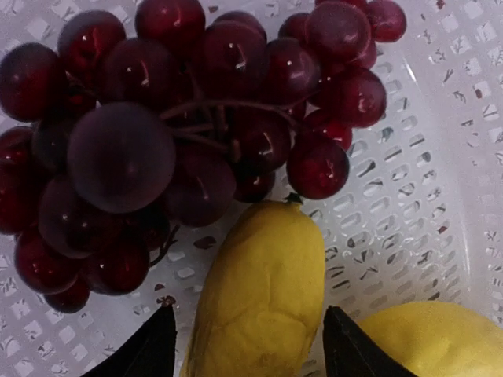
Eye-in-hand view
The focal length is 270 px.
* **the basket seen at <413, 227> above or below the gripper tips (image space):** above
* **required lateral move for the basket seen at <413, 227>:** right
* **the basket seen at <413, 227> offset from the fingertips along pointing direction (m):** 0.035
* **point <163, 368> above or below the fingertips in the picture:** below
